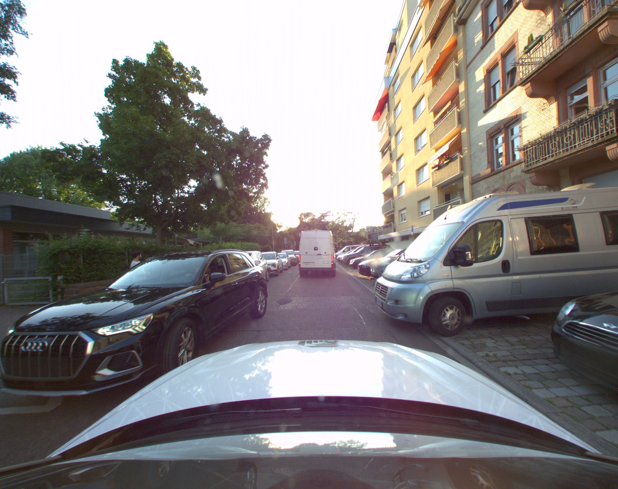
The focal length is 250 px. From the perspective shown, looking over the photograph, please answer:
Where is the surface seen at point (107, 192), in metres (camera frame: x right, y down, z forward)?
(-10.30, -2.63, 12.87)

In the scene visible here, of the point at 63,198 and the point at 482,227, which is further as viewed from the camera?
the point at 63,198

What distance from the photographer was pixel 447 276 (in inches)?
168

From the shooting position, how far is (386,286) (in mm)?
4891

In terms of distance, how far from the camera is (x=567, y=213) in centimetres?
425

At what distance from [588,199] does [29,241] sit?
21.5 meters

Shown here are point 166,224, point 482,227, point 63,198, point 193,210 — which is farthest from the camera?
point 63,198

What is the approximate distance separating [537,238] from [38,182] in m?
68.9

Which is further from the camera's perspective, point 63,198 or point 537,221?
point 63,198

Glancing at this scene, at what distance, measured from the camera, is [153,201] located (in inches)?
533

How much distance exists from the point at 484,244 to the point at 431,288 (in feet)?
5.51

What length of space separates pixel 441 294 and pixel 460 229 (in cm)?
125

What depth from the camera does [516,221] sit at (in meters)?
4.25

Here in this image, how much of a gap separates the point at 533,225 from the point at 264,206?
65.3 meters

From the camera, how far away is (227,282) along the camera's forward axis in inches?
173

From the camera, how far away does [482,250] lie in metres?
4.87

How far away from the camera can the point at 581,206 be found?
4.18m

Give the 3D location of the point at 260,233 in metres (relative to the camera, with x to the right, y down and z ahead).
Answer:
(-7.37, -1.60, 37.27)

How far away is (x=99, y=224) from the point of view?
634 inches

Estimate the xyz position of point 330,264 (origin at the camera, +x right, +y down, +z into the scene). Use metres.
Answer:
(1.14, 1.05, 13.05)

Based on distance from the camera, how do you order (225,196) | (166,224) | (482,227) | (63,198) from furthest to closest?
(63,198)
(225,196)
(166,224)
(482,227)

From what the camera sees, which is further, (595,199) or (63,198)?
(63,198)

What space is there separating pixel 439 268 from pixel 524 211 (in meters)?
1.81
